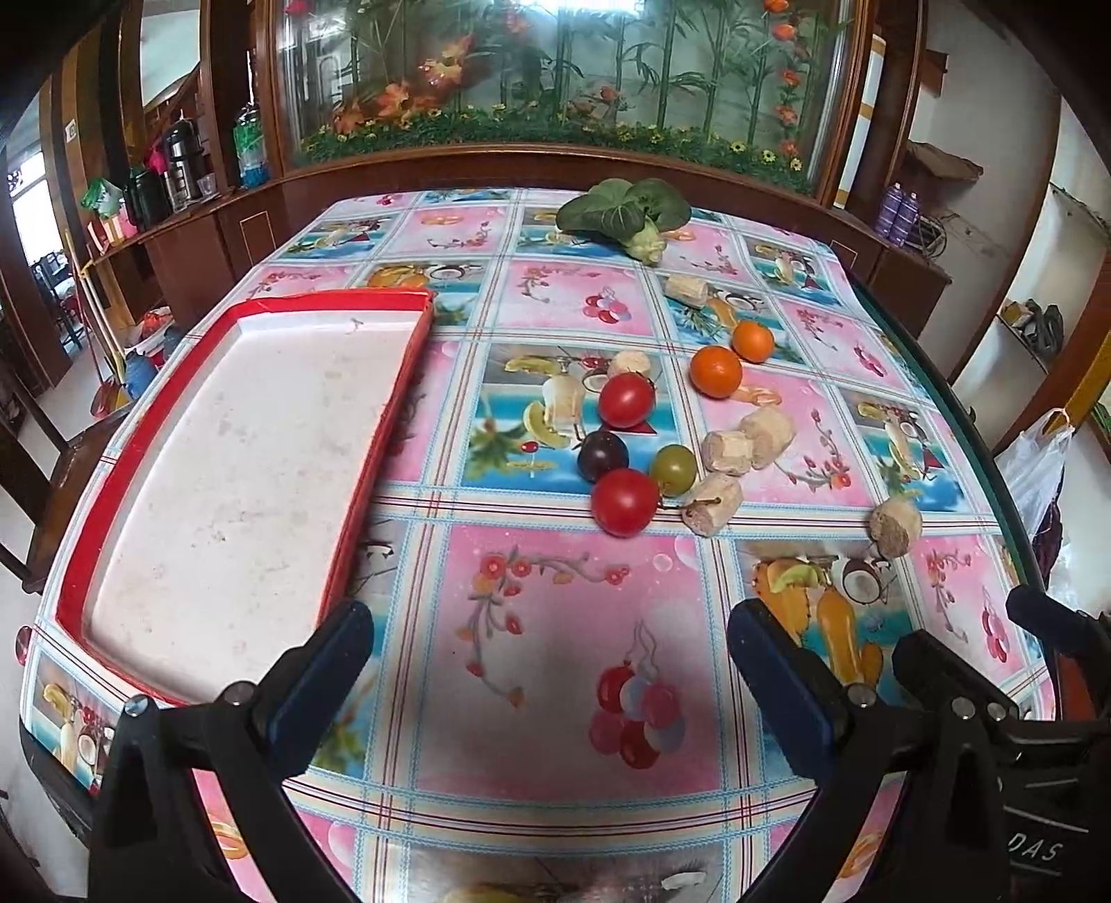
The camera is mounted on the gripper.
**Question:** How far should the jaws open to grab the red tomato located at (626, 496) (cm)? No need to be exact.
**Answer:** approximately 3 centimetres

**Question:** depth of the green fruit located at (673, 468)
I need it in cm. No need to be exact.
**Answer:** approximately 20 centimetres

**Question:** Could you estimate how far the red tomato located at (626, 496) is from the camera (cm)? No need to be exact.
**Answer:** approximately 19 centimetres

